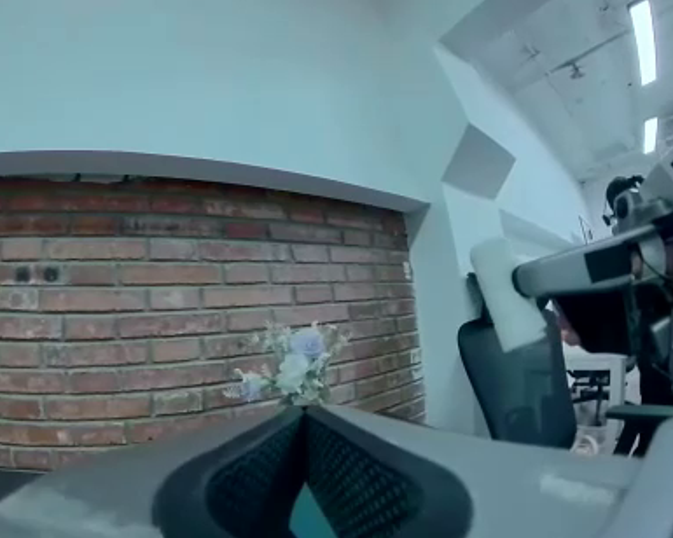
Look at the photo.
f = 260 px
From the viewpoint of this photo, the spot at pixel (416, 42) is 837 millimetres away.
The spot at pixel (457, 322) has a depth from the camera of 814 millimetres.
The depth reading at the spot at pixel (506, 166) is 984 millimetres.
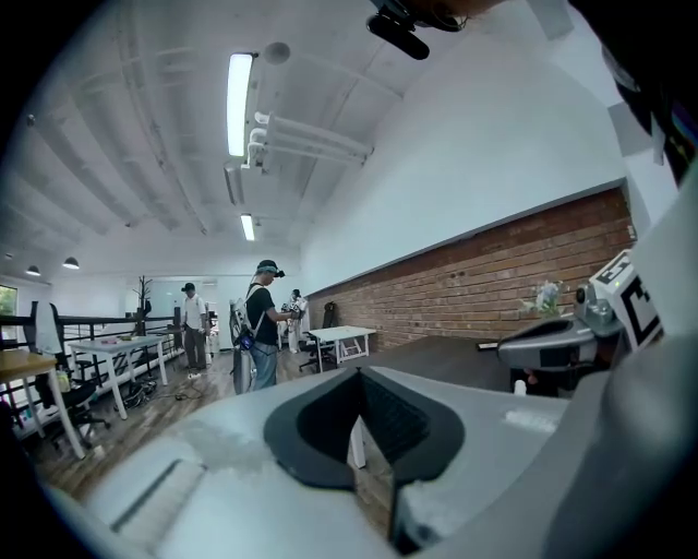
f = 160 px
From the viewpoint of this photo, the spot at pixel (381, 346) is 1711 millimetres away.
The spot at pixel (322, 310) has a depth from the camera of 3343 millimetres.
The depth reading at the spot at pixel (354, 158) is 1651 millimetres.
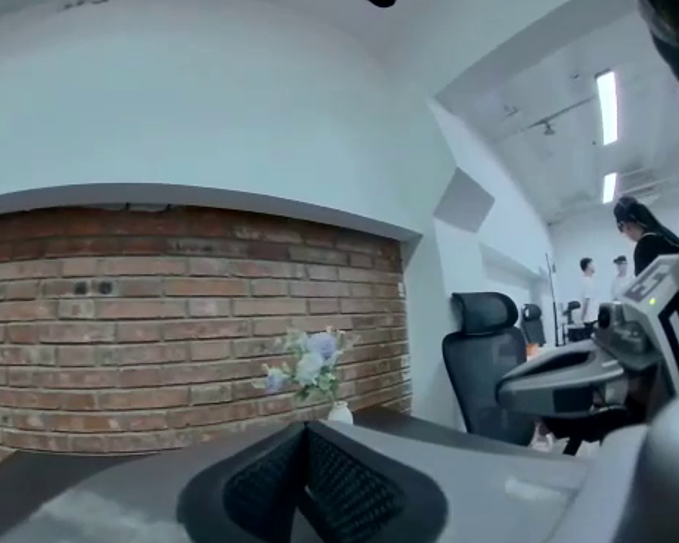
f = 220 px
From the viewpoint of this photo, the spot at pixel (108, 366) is 322 millimetres away.
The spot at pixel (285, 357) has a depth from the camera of 600 millimetres.
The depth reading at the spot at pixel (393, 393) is 809 millimetres.
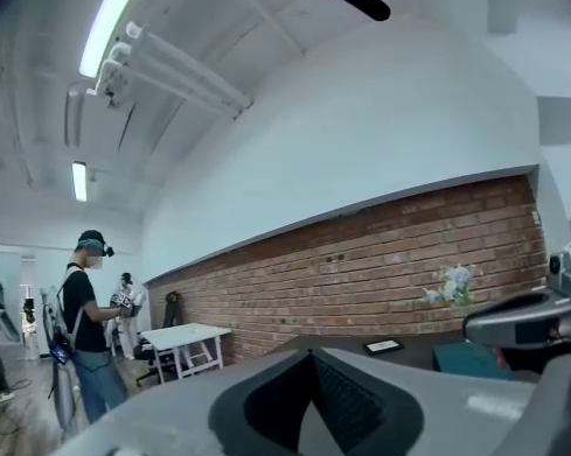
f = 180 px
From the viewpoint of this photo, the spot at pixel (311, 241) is 1035 millimetres away.
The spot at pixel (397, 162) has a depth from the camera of 693 millimetres.
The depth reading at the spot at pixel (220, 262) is 1538 millimetres.
